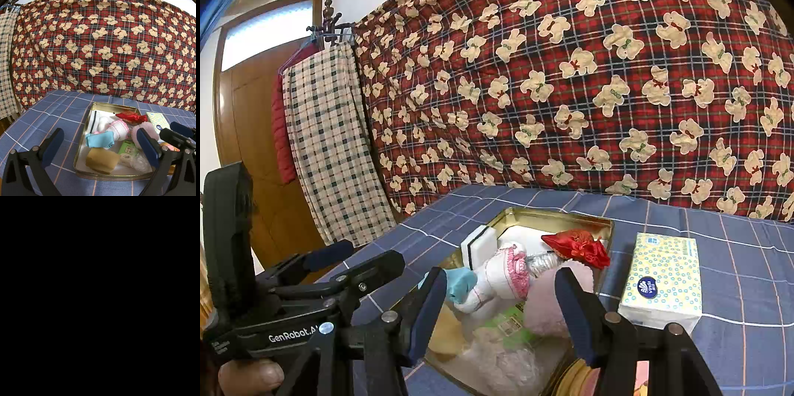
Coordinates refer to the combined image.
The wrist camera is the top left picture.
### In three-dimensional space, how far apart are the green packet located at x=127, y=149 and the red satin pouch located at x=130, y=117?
approximately 4 inches

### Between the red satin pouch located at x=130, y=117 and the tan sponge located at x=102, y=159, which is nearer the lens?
the tan sponge

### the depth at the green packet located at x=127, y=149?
approximately 8 inches

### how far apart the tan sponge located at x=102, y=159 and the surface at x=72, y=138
approximately 6 inches

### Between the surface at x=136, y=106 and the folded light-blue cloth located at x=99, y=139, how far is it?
approximately 14 inches

